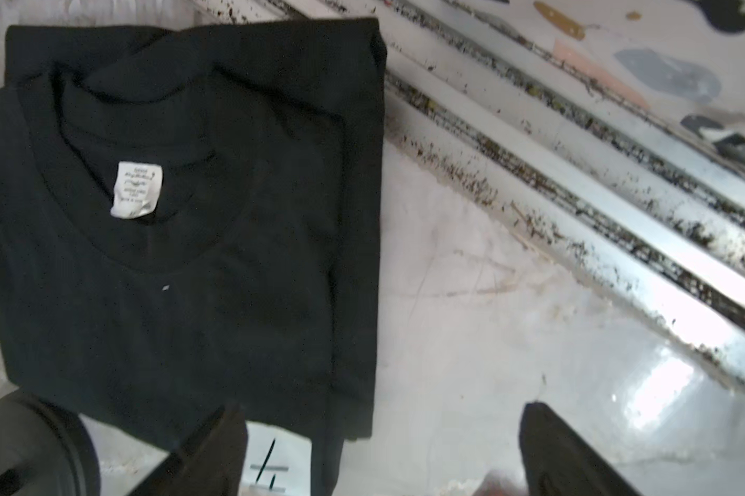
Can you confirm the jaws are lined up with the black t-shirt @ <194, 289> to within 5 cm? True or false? false
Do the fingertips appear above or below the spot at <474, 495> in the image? above
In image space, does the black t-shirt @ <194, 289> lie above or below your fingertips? above
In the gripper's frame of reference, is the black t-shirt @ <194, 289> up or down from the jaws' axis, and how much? down: 3.1 cm
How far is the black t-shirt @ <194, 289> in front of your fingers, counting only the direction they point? 9.5 cm
